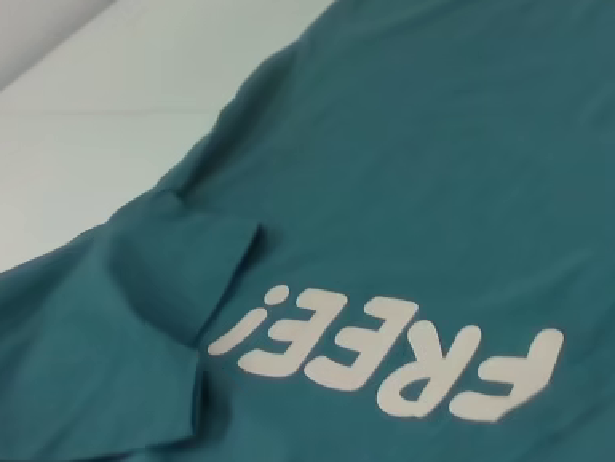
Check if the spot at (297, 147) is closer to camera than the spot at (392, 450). No
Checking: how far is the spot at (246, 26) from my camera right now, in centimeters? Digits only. 83.9
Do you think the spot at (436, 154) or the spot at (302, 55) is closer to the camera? spot at (436, 154)
